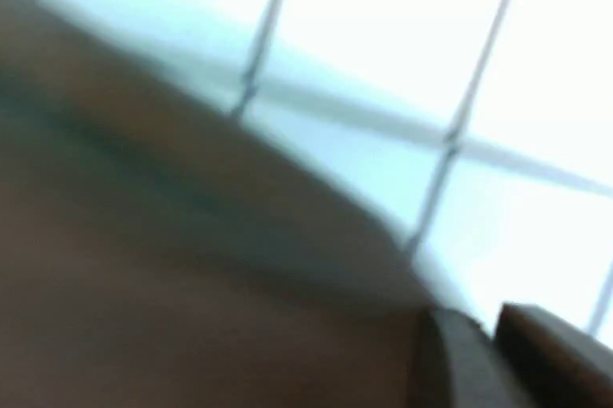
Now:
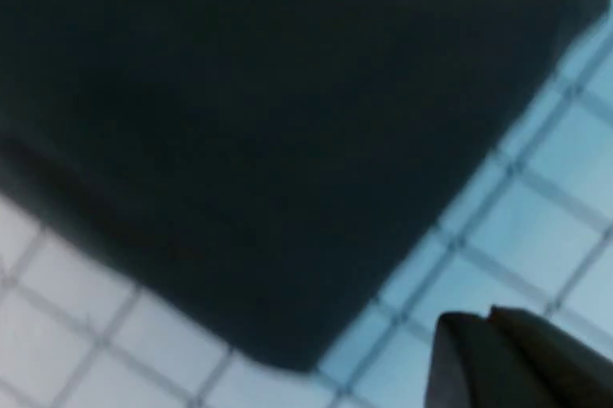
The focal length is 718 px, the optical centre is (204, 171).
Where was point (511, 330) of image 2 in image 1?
on the gripper
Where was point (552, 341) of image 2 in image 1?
on the gripper
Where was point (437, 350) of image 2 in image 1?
on the gripper
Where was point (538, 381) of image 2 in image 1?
on the gripper
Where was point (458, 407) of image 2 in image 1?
on the gripper
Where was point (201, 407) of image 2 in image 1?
out of view
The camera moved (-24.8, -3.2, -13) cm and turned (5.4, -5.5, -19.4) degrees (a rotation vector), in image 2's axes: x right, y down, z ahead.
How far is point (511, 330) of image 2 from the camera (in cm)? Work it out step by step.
In image 1: it moves with the camera, so can't triangulate
Depth ≈ 10.9 cm
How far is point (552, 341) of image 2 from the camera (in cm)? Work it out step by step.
In image 1: it moves with the camera, so can't triangulate
Depth ≈ 10.5 cm
